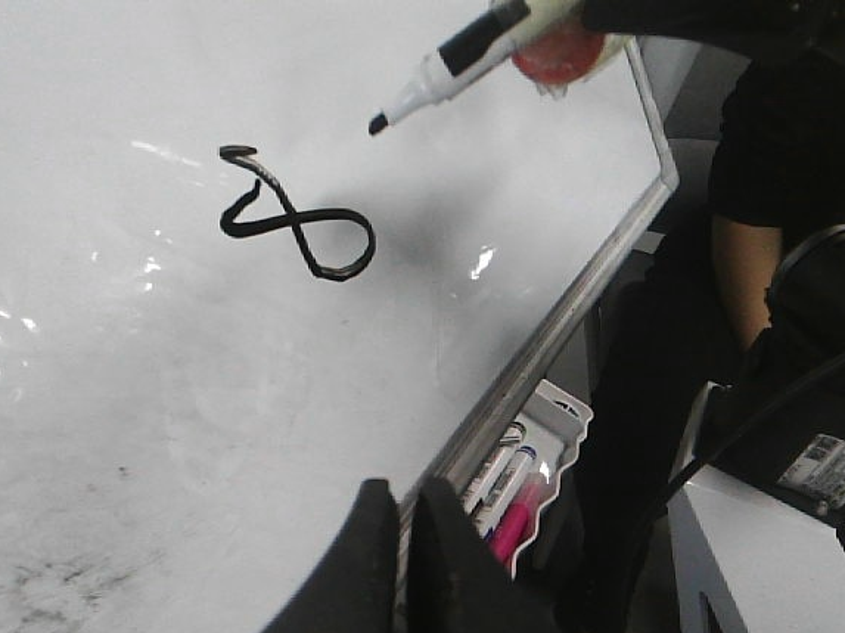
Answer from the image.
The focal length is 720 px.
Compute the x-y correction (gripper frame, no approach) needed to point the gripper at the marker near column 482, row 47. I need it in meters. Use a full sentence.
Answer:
The sideways and vertical offset from the gripper's axis to the marker near column 482, row 47 is 0.024m to the right and 0.073m up.
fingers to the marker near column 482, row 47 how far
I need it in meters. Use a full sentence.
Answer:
From the end effector fingertips to the marker near column 482, row 47 it is 0.152m.
